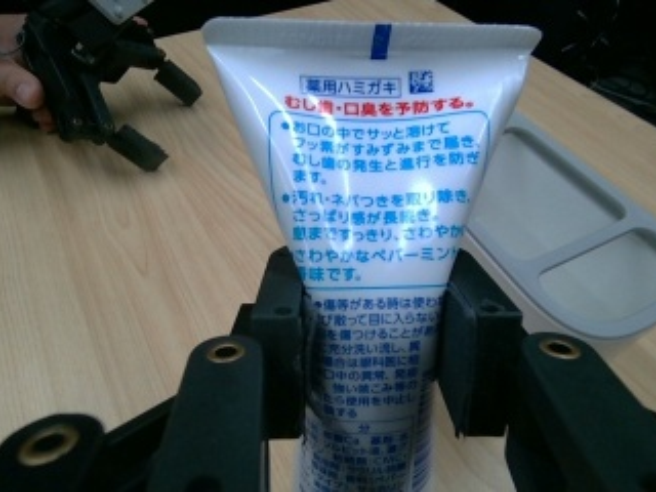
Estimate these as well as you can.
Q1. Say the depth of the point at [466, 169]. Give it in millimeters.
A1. 80 mm

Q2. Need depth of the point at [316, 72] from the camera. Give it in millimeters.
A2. 77 mm

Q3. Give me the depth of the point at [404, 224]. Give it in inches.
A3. 3.2 in

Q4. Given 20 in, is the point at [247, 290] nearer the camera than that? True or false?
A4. true

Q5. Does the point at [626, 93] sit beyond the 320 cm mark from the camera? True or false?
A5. false

